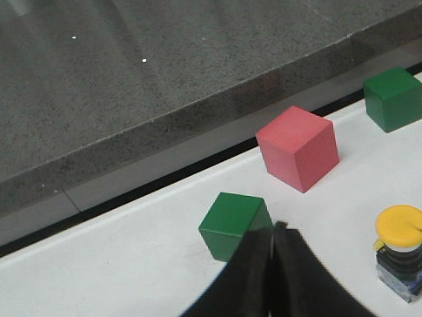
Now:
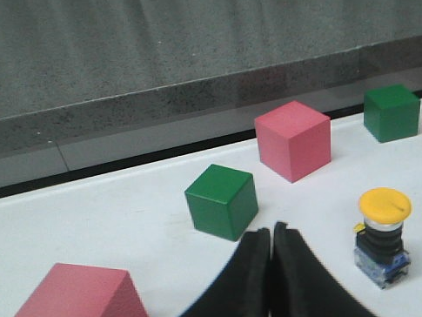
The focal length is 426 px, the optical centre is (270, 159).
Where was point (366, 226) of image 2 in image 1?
[386, 247]
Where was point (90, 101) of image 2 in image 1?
[87, 145]
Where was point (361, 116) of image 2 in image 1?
[363, 103]
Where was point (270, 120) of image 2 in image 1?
[271, 134]
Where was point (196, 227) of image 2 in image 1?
[215, 257]
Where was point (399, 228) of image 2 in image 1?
[420, 247]
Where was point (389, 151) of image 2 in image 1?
[396, 141]
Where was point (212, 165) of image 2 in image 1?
[222, 194]
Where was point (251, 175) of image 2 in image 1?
[262, 199]
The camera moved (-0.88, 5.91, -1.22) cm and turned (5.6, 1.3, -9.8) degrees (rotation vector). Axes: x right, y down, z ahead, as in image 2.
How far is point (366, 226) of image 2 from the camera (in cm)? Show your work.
Match in image 1: (386, 247)
Lens distortion: small
Corrected for the turn = (386, 247) rotated by (-5.6, -1.3, 9.8) degrees = (358, 309)
Parallax in y = 309 - 226 = 83 px
Pixels from centre = 309 - 159 = 150 px
Depth = (focal length × move down - pixels from centre × move ahead) / parallax = (426 × 5.91 - 150 × (-1.22)) / 83 = (2517.66 - (-183)) / 83 = 2700.66 / 83 = 32.5 cm
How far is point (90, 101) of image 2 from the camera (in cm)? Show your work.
Match in image 1: (87, 145)
Lens distortion: small
Corrected for the turn = (87, 145) rotated by (-5.6, -1.3, 9.8) degrees = (77, 154)
Parallax in y = 154 - 101 = 53 px
Pixels from centre = 154 - 159 = -5 px
Depth = (focal length × move down - pixels from centre × move ahead) / parallax = (426 × 5.91 - (-5) × (-1.22)) / 53 = (2517.66 - 6.1) / 53 = 2511.56 / 53 = 47.4 cm
